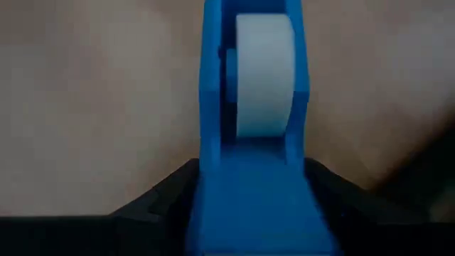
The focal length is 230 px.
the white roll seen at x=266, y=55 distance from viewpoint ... 76 millimeters.
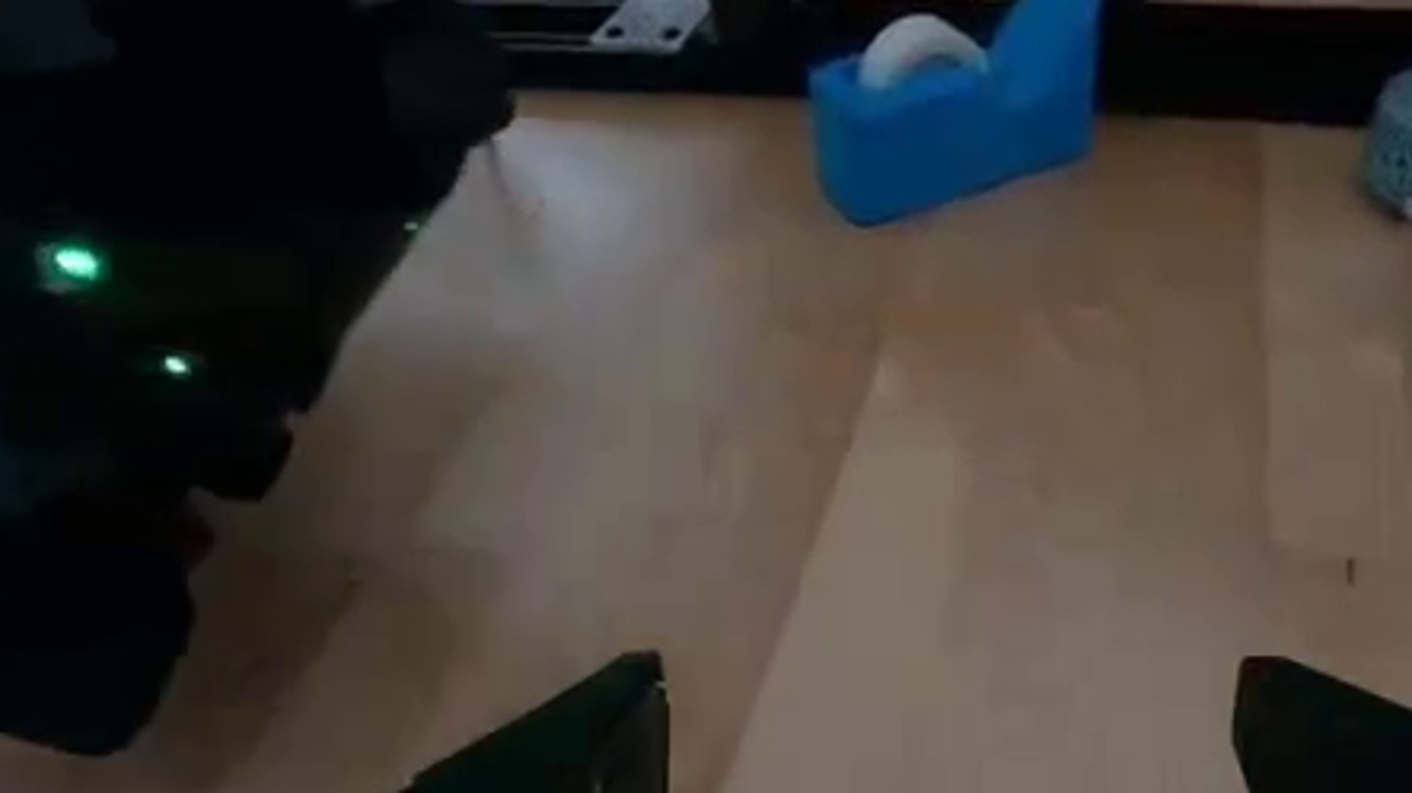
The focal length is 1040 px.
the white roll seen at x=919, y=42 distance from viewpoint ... 401 millimeters.
